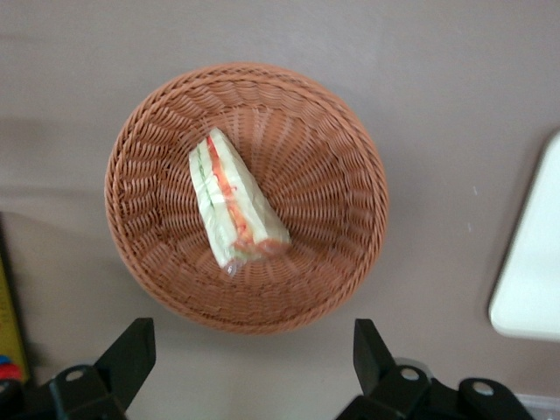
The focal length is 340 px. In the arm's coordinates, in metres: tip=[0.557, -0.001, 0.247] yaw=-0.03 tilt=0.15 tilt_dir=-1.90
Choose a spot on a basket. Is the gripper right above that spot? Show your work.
Basket: at (308, 150)
Spot straight below the gripper: (274, 222)
Offset right in the image ≈ 0.031 m
Offset up in the image ≈ 0.053 m
Image right, in the arm's axes = (cos(yaw), sin(yaw)) = (cos(-0.03), sin(-0.03)) = (1.000, -0.030)
Image up, in the arm's axes = (-sin(yaw), cos(yaw)) = (0.030, 1.000)
Move = offset right × image right + offset up × image up = 0.031 × (1.000, -0.030) + 0.053 × (0.030, 1.000) = (0.033, 0.052) m
New position = tip + move = (0.557, -0.001) + (0.033, 0.052) = (0.590, 0.051) m
Distance to move = √(0.033² + 0.052²) = 0.062 m
Lined up (within 0.02 m)? 0.062 ≥ 0.02, so no
